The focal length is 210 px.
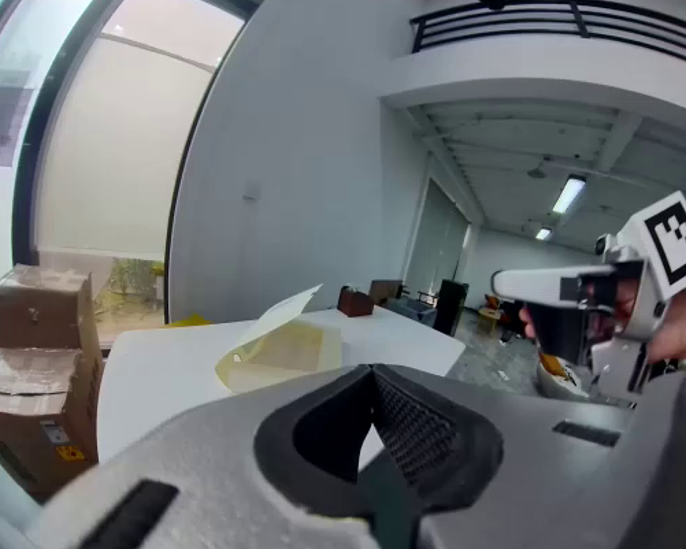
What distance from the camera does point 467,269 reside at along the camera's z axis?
4.995 meters

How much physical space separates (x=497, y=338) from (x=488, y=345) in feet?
2.162

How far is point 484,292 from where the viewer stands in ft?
15.540

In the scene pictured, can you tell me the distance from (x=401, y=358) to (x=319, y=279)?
3.452 feet

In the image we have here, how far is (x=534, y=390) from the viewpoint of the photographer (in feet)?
6.194

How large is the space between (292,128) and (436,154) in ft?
6.573

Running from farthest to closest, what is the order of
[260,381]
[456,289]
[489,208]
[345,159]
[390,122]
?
[489,208] > [456,289] > [390,122] > [345,159] > [260,381]

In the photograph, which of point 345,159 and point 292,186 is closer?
point 292,186

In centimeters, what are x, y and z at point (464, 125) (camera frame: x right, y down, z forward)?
(129.3, -163.7, 169.2)

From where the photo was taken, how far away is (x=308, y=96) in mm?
1070

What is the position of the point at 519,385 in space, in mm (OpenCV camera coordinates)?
(2357, 1575, 2046)

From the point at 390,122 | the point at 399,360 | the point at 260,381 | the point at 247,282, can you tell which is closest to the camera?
the point at 260,381

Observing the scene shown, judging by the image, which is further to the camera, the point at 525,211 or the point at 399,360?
the point at 525,211

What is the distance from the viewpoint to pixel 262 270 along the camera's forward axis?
4.115ft

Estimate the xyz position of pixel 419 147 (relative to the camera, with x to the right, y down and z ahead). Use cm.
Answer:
(88.7, -152.6, 209.3)

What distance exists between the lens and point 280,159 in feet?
3.651

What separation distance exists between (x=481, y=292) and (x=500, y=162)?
3677 millimetres

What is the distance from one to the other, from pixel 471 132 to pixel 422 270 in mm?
2272

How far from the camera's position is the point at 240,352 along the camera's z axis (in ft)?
1.666

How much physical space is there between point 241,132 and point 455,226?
4405 mm

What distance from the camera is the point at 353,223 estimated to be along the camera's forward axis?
170.0cm

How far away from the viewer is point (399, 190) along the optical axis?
2033mm

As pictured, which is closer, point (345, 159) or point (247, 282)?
point (247, 282)
